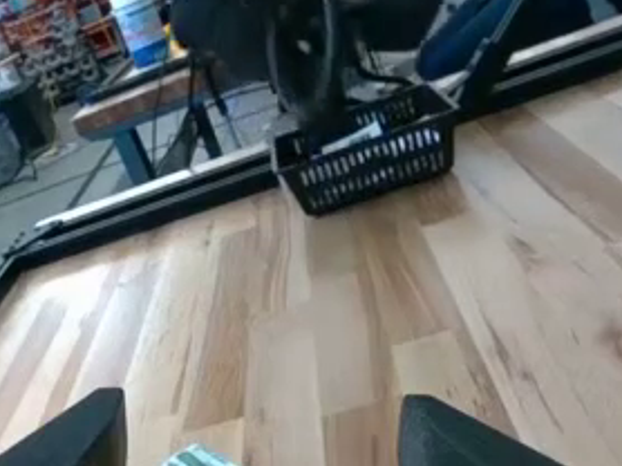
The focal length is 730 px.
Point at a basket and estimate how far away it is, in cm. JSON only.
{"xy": [392, 162], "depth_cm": 63.0}
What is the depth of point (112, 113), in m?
1.657
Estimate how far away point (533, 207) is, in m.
0.517
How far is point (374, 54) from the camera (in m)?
0.470
